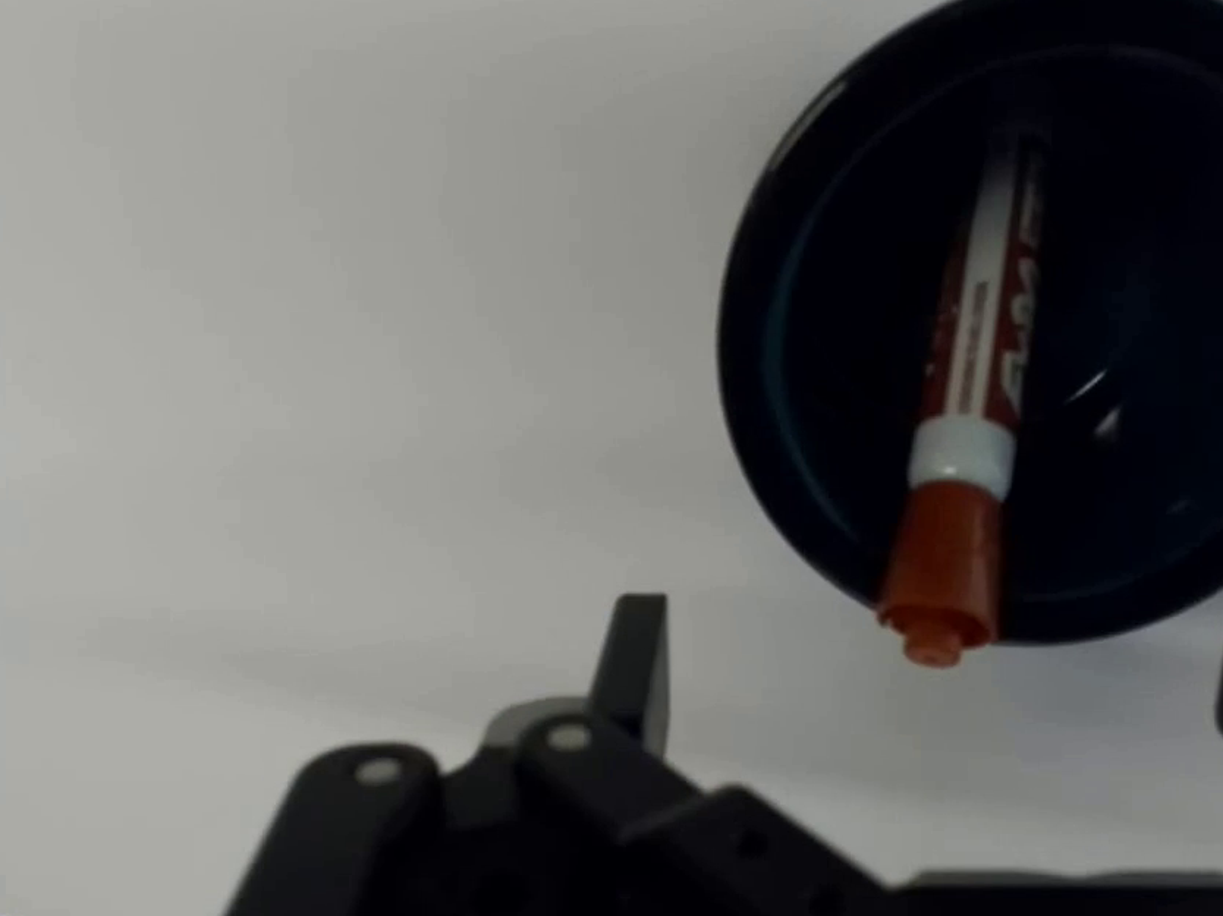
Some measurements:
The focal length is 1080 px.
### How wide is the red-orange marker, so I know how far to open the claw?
0.017 meters.

